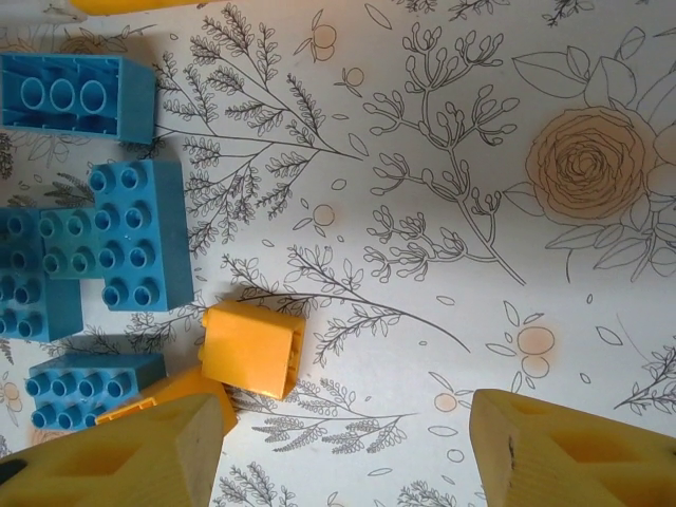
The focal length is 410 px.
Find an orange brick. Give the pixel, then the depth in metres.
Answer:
(251,349), 0.167 metres

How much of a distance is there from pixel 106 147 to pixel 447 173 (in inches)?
6.20

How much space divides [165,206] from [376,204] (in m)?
0.089

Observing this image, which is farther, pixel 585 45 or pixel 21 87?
pixel 21 87

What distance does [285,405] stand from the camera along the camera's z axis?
0.184m

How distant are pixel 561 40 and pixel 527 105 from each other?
2.3 centimetres

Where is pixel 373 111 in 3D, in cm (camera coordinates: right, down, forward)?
(1.2, -5.5, 15.8)

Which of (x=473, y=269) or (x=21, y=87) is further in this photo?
(x=21, y=87)

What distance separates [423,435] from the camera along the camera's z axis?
16.9cm

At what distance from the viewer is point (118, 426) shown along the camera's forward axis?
7.4cm

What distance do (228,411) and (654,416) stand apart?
6.64 inches

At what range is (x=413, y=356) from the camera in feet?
0.544

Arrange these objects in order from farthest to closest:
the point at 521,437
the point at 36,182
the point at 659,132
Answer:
the point at 36,182 → the point at 659,132 → the point at 521,437

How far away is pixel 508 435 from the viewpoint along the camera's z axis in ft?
0.243

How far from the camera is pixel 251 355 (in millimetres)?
167

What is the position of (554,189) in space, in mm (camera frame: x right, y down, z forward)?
(75, -22, 145)

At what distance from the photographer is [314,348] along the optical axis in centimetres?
17.7

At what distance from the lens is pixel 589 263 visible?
0.145 m
